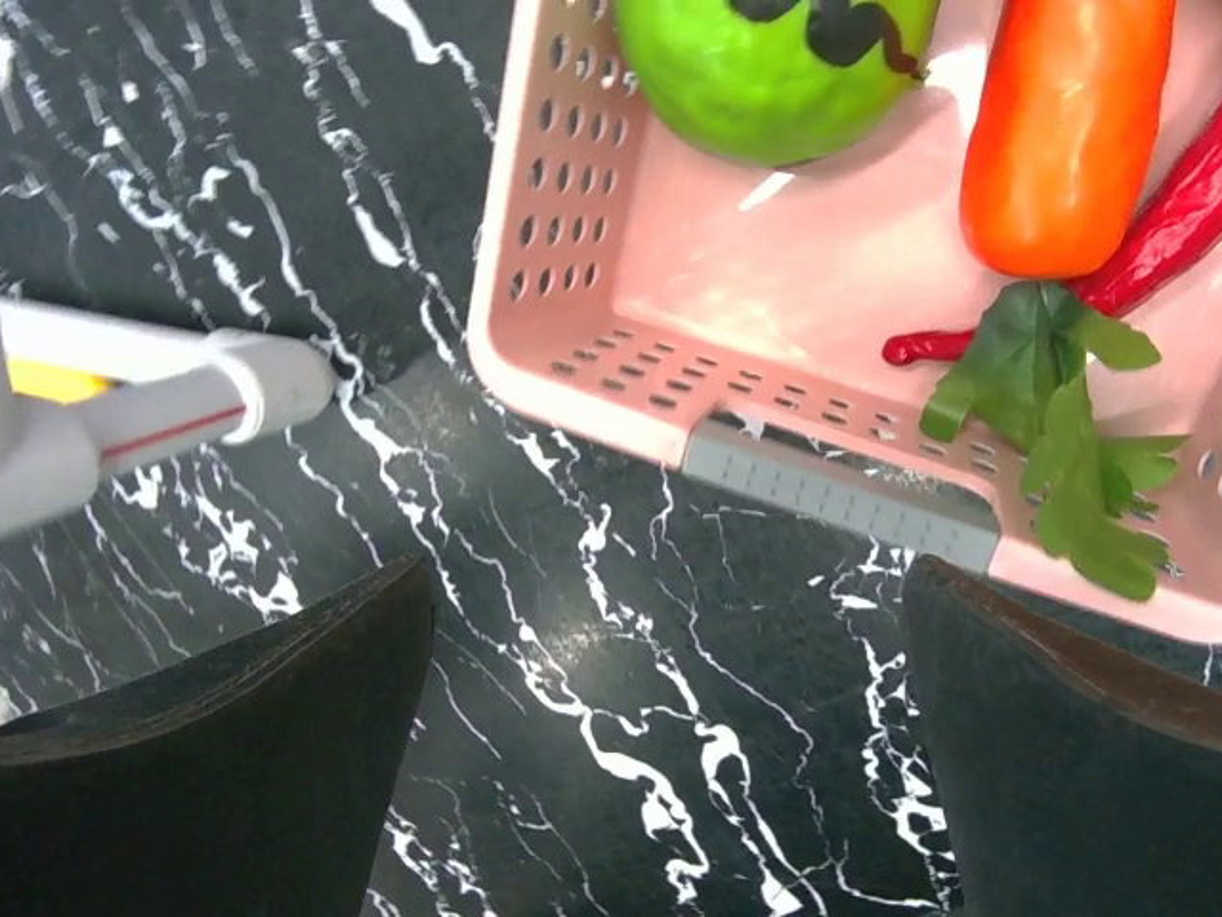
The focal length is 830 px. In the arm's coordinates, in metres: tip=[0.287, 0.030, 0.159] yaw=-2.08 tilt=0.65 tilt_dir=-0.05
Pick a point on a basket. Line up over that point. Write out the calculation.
Basket: at (699, 285)
Spot straight below the gripper: (746, 471)
Error right in the image ≈ -0.035 m
Error up in the image ≈ 0.039 m
Image right, in the arm's axes = (cos(yaw), sin(yaw)) = (cos(-2.08), sin(-2.08)) = (-0.487, -0.873)
Image up, in the arm's axes = (-sin(yaw), cos(yaw)) = (0.873, -0.487)
Move = error right · image right + error up · image up = -0.035 · (-0.487, -0.873) + 0.039 · (0.873, -0.487) = (0.051, 0.012) m
Goal = tip + move = (0.287, 0.030) + (0.051, 0.012) = (0.338, 0.042) m
Distance to move = √(0.051² + 0.012²) = 0.052 m
Lined up before the move (within 0.02 m)? 0.052 ≥ 0.02, so no
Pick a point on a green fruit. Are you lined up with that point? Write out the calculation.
Green fruit: at (772, 77)
Spot straight below the gripper: (746, 471)
Error right in the image ≈ 0.003 m
Error up in the image ≈ 0.092 m
Image right, in the arm's axes = (cos(yaw), sin(yaw)) = (cos(-2.08), sin(-2.08)) = (-0.487, -0.873)
Image up, in the arm's axes = (-sin(yaw), cos(yaw)) = (0.873, -0.487)
Move = error right · image right + error up · image up = 0.003 · (-0.487, -0.873) + 0.092 · (0.873, -0.487) = (0.079, -0.047) m
Goal = tip + move = (0.287, 0.030) + (0.079, -0.047) = (0.366, -0.017) m
Distance to move = √(0.079² + (-0.047)²) = 0.092 m
Lined up (within 0.02 m)? 0.092 ≥ 0.02, so no
